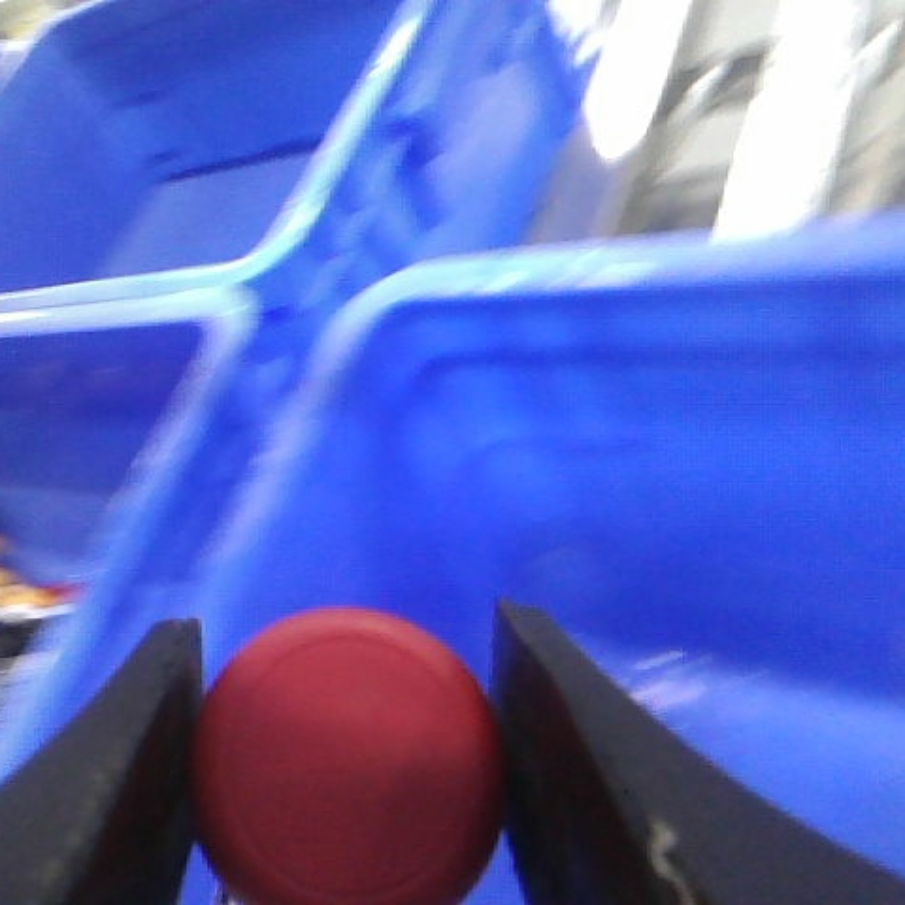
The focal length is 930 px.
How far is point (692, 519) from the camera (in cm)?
34.1
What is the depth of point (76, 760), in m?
0.081
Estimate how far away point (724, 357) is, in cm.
26.6
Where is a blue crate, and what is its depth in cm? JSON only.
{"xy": [61, 419], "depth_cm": 49.6}
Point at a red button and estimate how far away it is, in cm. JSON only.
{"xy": [349, 753], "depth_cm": 10.5}
